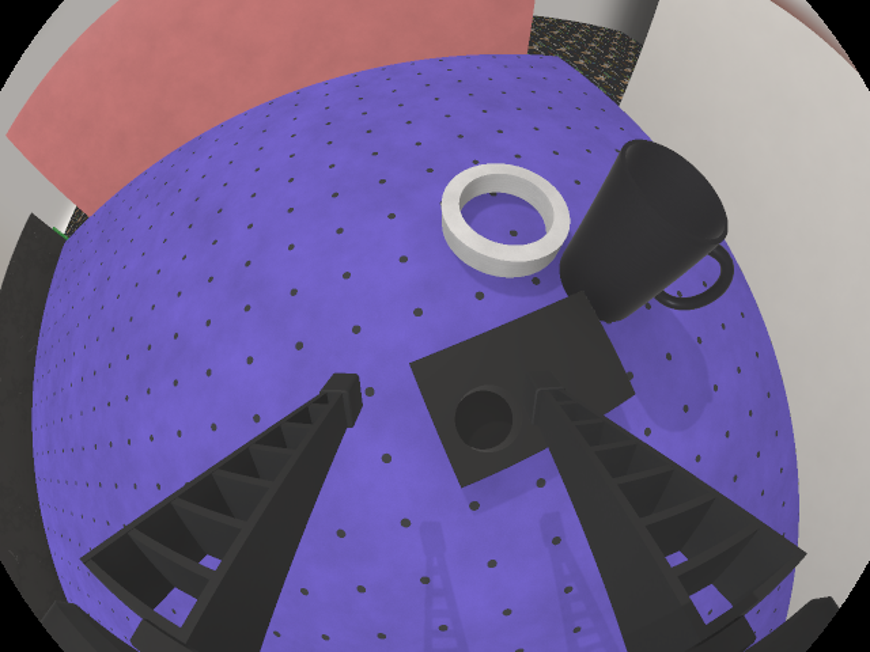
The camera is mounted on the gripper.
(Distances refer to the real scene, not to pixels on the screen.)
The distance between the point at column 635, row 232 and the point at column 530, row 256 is 0.08 m.
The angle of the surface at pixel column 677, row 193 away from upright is 0°.
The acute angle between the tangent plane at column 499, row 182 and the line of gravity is 0°.
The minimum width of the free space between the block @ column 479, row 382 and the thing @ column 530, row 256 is 0.04 m.
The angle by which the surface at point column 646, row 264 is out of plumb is 0°.
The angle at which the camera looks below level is 71°.
